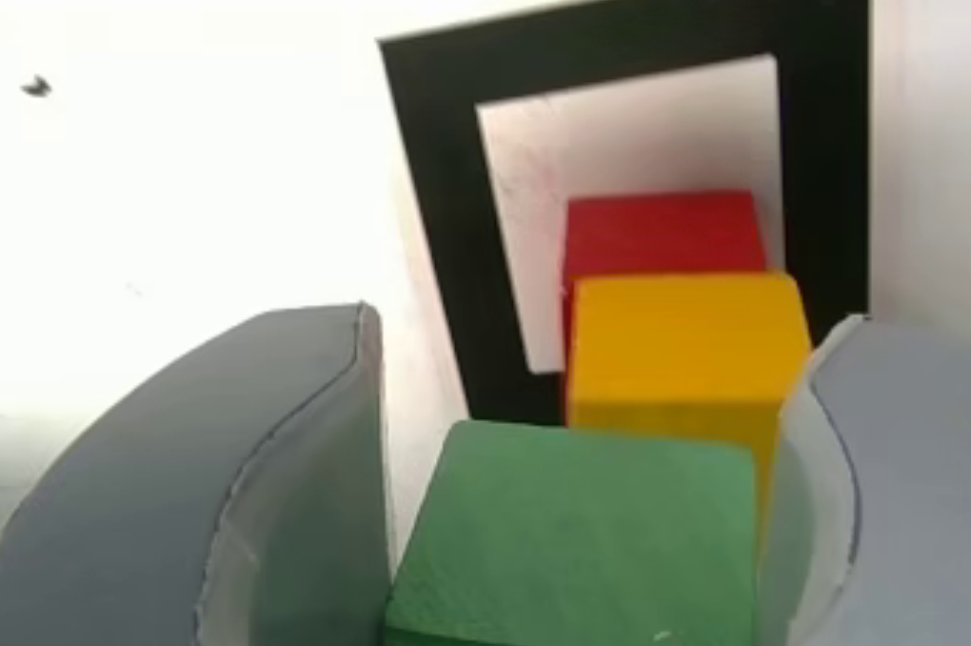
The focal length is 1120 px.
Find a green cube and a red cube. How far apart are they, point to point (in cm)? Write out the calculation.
Green cube: at (572, 595), depth ≈ 11.9 cm
Red cube: at (649, 232), depth ≈ 23.1 cm
Gap in the image plane ≈ 6.8 cm
Depth gap = 23.1 − 11.9 = 11.2 cm
Total distance = √(gap in the image plane² + depth gap²) = √(6.8² + 11.2²) = 13.1 cm
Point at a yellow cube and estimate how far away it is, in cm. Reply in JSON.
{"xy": [701, 358], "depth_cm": 19.1}
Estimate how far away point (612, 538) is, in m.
0.124
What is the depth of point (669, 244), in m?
0.227
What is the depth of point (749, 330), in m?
0.195
